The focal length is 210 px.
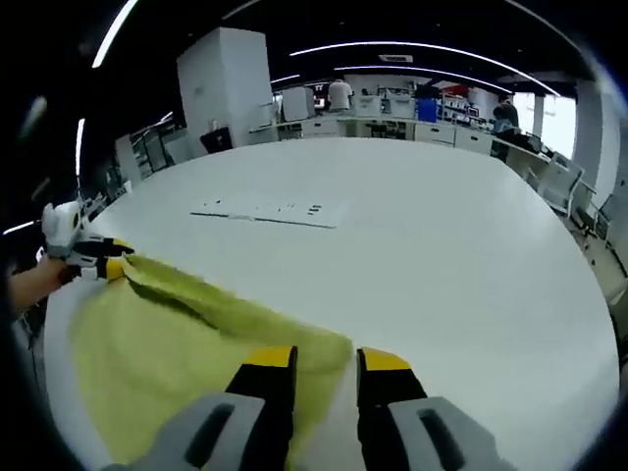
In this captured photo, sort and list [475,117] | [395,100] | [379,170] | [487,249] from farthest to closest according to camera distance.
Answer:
[475,117]
[395,100]
[379,170]
[487,249]

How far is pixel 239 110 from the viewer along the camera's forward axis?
6.611 ft

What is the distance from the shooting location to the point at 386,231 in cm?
22.2

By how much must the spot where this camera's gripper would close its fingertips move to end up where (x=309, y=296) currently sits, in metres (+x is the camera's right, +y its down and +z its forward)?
(-0.023, -0.019, 0.037)

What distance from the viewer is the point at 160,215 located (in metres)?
0.372

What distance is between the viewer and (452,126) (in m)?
1.392

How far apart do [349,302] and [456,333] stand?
0.087 metres

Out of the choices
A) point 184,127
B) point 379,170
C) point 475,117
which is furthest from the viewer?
point 475,117

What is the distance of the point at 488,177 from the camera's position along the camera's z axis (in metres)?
0.353

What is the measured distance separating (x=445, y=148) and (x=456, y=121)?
5.416m

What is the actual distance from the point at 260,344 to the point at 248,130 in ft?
9.296

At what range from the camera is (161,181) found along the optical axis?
0.763 metres

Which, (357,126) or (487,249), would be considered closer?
(487,249)

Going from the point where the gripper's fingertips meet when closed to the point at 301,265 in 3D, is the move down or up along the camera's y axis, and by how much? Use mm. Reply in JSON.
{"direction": "up", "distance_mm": 43}

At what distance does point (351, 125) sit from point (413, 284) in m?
2.514

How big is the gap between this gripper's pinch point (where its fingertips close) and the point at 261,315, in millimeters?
62

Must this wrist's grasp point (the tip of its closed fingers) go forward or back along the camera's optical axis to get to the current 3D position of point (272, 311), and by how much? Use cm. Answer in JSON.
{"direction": "forward", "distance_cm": 2.6}

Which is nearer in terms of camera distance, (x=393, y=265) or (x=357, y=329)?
(x=357, y=329)

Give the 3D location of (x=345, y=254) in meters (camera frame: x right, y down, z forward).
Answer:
(0.021, 0.002, 0.199)

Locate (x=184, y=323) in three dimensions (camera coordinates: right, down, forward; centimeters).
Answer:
(-11.9, 6.1, 14.1)

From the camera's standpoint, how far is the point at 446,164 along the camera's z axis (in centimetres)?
40.8

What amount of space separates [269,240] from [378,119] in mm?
1899

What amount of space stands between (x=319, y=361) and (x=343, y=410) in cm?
3.5

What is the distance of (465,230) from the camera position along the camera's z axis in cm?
21.0

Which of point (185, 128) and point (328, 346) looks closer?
point (328, 346)

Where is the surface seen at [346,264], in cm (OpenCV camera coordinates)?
(2.1, 1.1, 18.9)

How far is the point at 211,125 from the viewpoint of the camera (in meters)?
1.978
